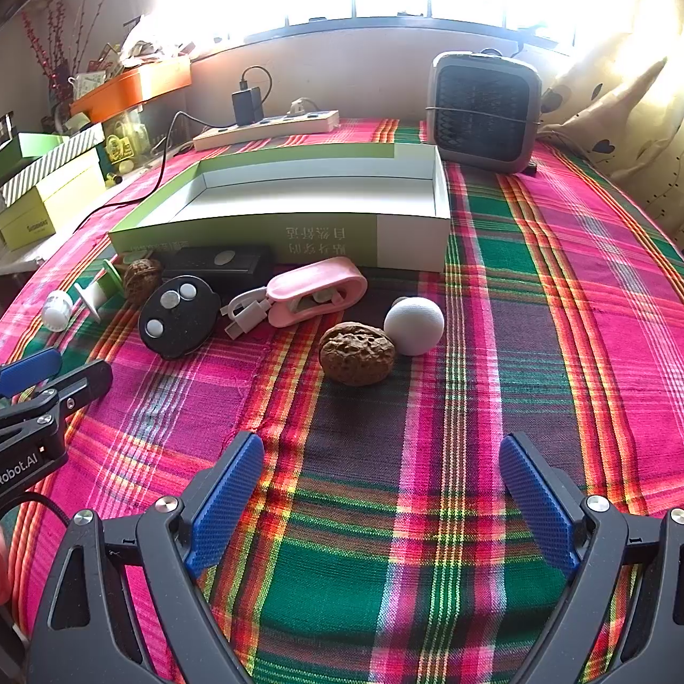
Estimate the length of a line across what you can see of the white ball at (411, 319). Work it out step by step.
Real span: about 2.5 cm
Opposite edges: (398, 298), (430, 349)
Apparent span = sqrt((430 - 398)^2 + (349 - 298)^2) = 60 px
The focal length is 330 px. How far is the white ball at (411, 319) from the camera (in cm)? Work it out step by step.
Distance from the camera = focal length * real span / apparent span = 330 * 2.5 / 60 = 13.8 cm
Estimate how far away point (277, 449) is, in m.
0.116
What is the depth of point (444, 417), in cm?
12.5
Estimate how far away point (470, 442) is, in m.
0.118
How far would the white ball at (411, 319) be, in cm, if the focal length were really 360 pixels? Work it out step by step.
Distance from the camera = focal length * real span / apparent span = 360 * 2.5 / 60 = 15.0 cm
